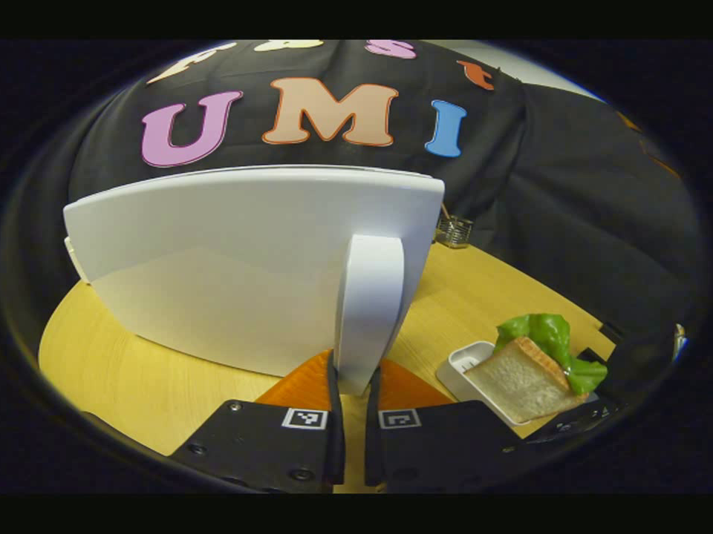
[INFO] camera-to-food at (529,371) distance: 4.8 inches.
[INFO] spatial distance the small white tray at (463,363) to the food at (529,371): 4.3 inches.
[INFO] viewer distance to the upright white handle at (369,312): 3.7 inches.
